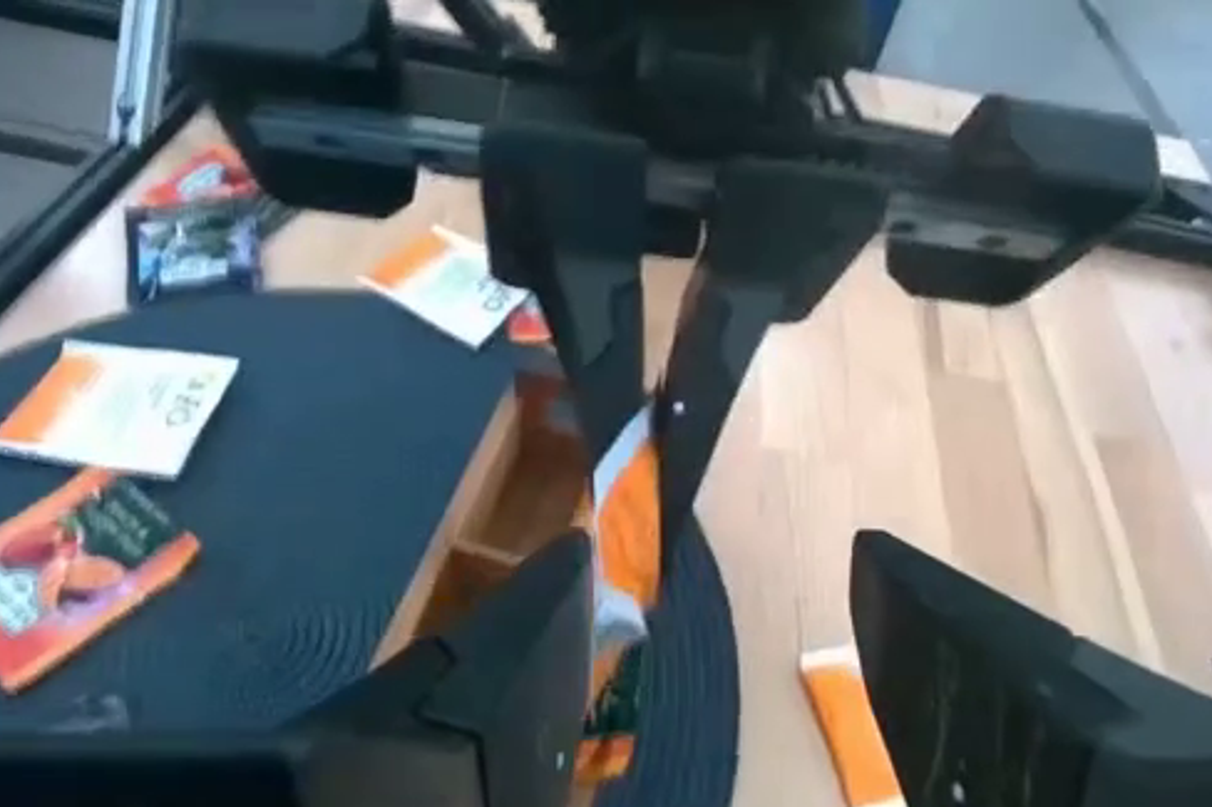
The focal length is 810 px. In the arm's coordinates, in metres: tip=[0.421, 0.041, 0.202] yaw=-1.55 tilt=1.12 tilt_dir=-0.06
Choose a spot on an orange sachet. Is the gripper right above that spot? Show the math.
Orange sachet: pixel (828, 666)
Going straight down, the gripper lands: below the picture
Offset right in the picture ~ 0.102 m
Offset up in the picture ~ 0.099 m
Picture right, in the arm's axes = (cos(yaw), sin(yaw)) = (cos(-1.55), sin(-1.55)) = (0.021, -1.000)
Picture up, in the arm's axes = (-sin(yaw), cos(yaw)) = (1.000, 0.021)
Move = offset right * picture right + offset up * picture up = 0.102 * (0.021, -1.000) + 0.099 * (1.000, 0.021) = (0.101, -0.100) m
Goal = tip + move = (0.421, 0.041) + (0.101, -0.100) = (0.522, -0.059) m
Distance to move = sqrt(0.101**2 + (-0.100)**2) = 0.142 m
Lined up (within 0.02 m)? 0.142 >= 0.02, so no
